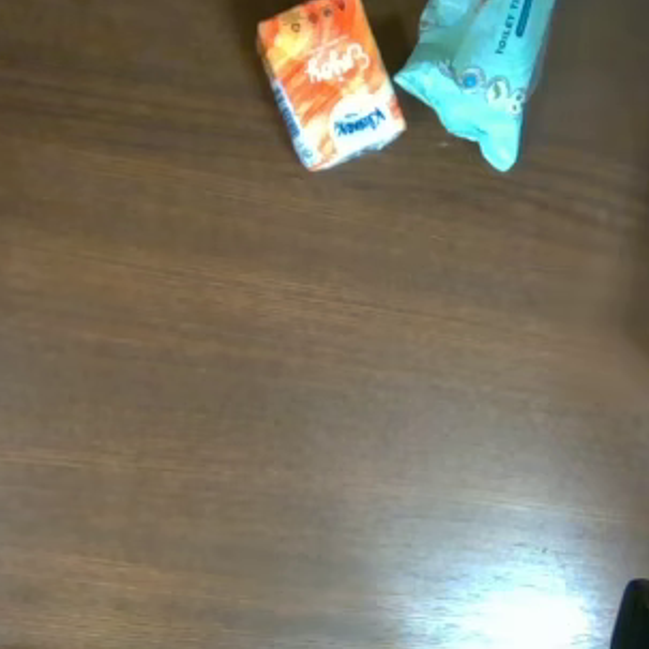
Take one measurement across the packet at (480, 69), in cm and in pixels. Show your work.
Physical span ≈ 6.2 cm
Opposite edges: (414, 52), (534, 83)
Span in pixels = √((534 - 414)² + (83 - 52)²) = 124 px
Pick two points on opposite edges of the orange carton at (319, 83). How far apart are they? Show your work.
Physical span ≈ 5.5 cm
Opposite edges: (276, 100), (381, 61)
Span in pixels = √((381 - 276)² + (100 - 61)²) = 112 px
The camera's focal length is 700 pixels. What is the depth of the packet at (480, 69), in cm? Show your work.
Depth = focal length · physical span / span in pixels = 700 · 6.2 / 124 = 35.0 cm
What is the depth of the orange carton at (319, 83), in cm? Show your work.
Depth = focal length · physical span / span in pixels = 700 · 5.5 / 112 = 34.4 cm
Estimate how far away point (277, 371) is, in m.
0.386
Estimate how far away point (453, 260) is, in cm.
39.4
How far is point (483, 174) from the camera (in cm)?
39.0
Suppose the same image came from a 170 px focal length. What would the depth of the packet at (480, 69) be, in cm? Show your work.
Depth = focal length · physical span / span in pixels = 170 · 6.2 / 124 = 8.5 cm
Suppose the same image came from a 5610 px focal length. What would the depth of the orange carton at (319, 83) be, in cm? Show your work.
Depth = focal length · physical span / span in pixels = 5610 · 5.5 / 112 = 275.5 cm
